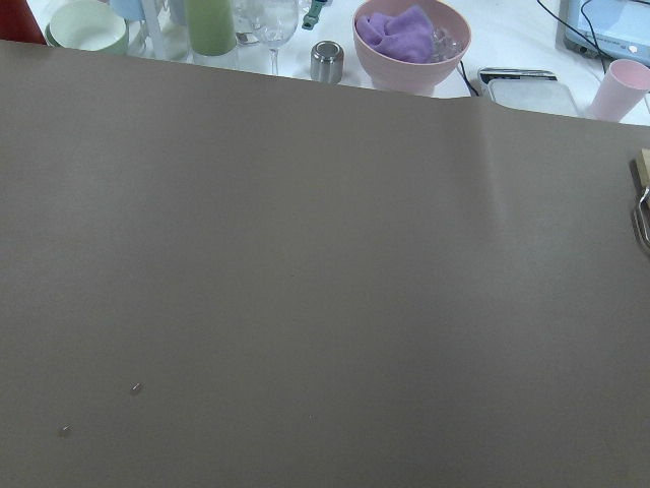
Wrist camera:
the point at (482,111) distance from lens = 65.7 centimetres.
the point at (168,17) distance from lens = 77.9 centimetres.
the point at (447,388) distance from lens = 45.4 centimetres.
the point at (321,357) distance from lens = 46.2 centimetres.
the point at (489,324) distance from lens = 49.2 centimetres.
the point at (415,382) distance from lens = 45.5 centimetres.
